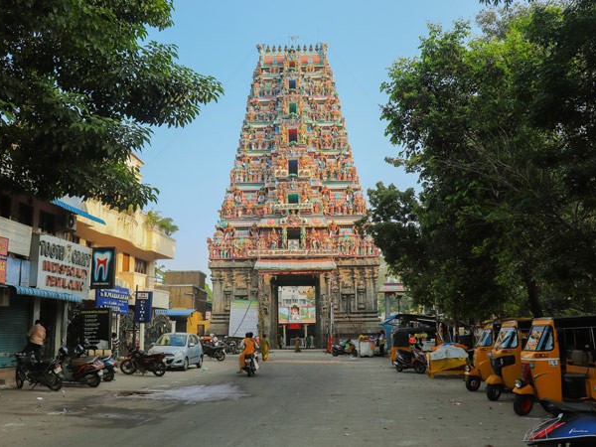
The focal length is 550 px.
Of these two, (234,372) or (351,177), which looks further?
(351,177)

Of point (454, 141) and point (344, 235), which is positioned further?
point (344, 235)

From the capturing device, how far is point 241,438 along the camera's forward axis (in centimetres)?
741

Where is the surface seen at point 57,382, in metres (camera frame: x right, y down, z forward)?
(-5.86, 3.88, 13.28)

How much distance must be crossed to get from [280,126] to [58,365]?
42091 mm

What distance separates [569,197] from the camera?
33.1 feet

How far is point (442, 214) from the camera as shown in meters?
14.9

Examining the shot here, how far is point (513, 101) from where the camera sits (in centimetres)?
1230

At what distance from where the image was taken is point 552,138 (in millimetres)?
12615

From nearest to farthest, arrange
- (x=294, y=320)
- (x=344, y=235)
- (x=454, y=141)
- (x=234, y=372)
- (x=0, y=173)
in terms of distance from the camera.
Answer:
(x=0, y=173) < (x=454, y=141) < (x=234, y=372) < (x=344, y=235) < (x=294, y=320)

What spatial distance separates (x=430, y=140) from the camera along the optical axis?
14.7 m

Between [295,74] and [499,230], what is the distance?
1772 inches

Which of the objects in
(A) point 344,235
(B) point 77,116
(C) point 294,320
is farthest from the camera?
(C) point 294,320

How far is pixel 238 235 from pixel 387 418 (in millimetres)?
41830

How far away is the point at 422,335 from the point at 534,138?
23157 millimetres

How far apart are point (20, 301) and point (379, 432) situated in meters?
13.3

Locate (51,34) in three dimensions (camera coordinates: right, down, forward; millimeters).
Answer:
(-3583, -2747, 7925)

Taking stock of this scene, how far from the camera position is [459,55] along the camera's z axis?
577 inches

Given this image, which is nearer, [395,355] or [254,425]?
[254,425]

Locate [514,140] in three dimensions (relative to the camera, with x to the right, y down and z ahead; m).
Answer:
(4.96, -1.90, 12.57)

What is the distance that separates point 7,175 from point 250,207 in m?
39.9

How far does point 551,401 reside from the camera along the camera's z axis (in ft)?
18.8

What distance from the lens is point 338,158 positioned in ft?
175
